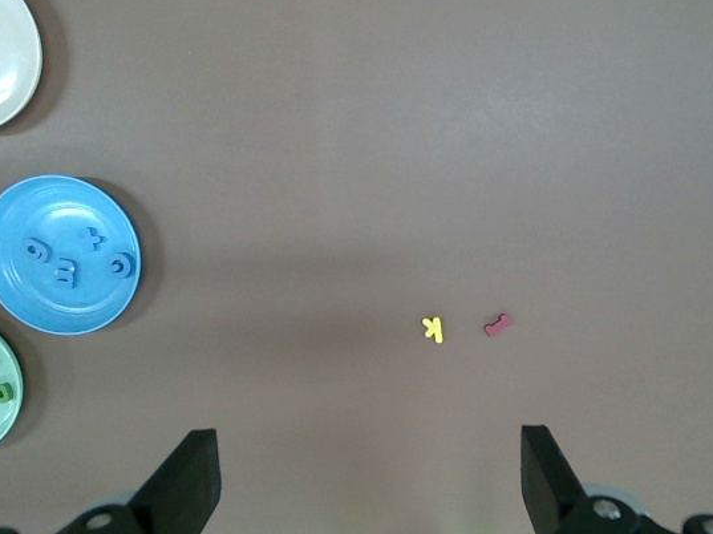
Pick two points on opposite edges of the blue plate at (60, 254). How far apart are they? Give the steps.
Real size ≈ 19.6 cm
Edge pixels: (59, 176), (59, 334)
Apparent size = 334 − 176 = 158 px
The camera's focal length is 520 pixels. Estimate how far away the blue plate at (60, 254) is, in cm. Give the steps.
Depth = focal length × real size ÷ apparent size = 520 × 19.6 ÷ 158 = 64.5 cm
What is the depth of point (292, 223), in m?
0.637
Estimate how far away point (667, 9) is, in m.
0.593
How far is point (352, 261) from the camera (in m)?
0.643
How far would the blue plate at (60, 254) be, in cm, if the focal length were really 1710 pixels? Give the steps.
Depth = focal length × real size ÷ apparent size = 1710 × 19.6 ÷ 158 = 212.1 cm
